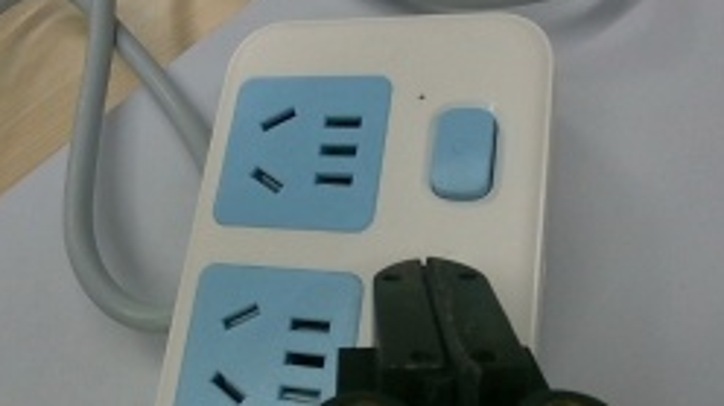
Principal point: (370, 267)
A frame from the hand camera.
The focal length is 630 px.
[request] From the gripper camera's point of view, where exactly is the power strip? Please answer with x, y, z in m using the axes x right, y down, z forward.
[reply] (0.002, -0.024, 0.126)
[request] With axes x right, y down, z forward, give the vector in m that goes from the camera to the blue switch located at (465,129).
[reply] (0.018, -0.026, 0.121)
